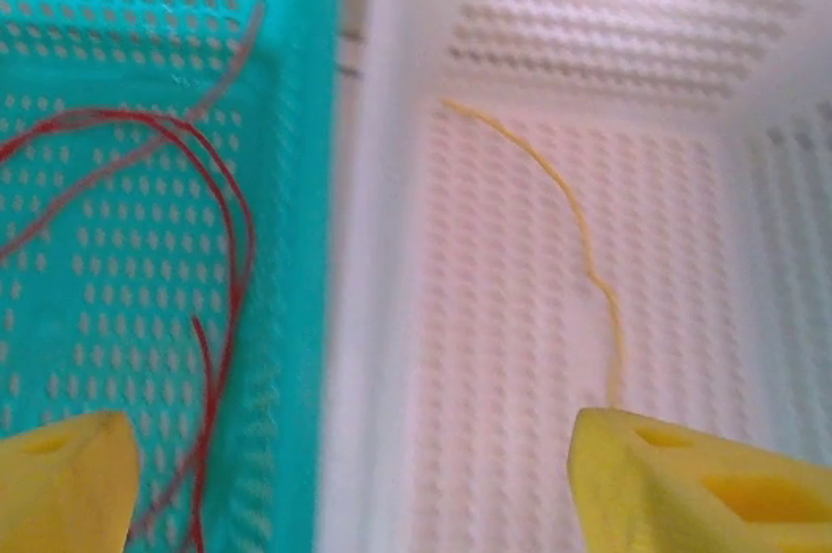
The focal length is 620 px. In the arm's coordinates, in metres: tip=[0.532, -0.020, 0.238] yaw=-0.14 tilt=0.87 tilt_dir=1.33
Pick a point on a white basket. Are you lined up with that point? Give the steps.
White basket: pixel (658, 149)
Spot straight below the gripper: (311, 464)
Gap right in the image ~ 0.206 m
Gap up in the image ~ 0.172 m
Image right, in the arm's axes = (cos(yaw), sin(yaw)) = (cos(-0.14), sin(-0.14)) = (0.990, -0.140)
Image up, in the arm's axes = (-sin(yaw), cos(yaw)) = (0.140, 0.990)
Move = gap right * image right + gap up * image up = 0.206 * (0.990, -0.140) + 0.172 * (0.140, 0.990) = (0.228, 0.141) m
Goal = tip + move = (0.532, -0.020) + (0.228, 0.141) = (0.760, 0.121) m
Distance to move = sqrt(0.228**2 + 0.141**2) = 0.268 m
Lined up (within 0.02 m)? 0.268 >= 0.02, so no
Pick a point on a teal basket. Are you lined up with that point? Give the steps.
Teal basket: pixel (75, 22)
Spot straight below the gripper: (311, 464)
Gap right in the image ~ -0.123 m
Gap up in the image ~ 0.217 m
Image right, in the arm's axes = (cos(yaw), sin(yaw)) = (cos(-0.14), sin(-0.14)) = (0.990, -0.140)
Image up, in the arm's axes = (-sin(yaw), cos(yaw)) = (0.140, 0.990)
Move = gap right * image right + gap up * image up = -0.123 * (0.990, -0.140) + 0.217 * (0.140, 0.990) = (-0.091, 0.232) m
Goal = tip + move = (0.532, -0.020) + (-0.091, 0.232) = (0.441, 0.212) m
Distance to move = sqrt((-0.091)**2 + 0.232**2) = 0.249 m
Lined up (within 0.02 m)? 0.249 >= 0.02, so no
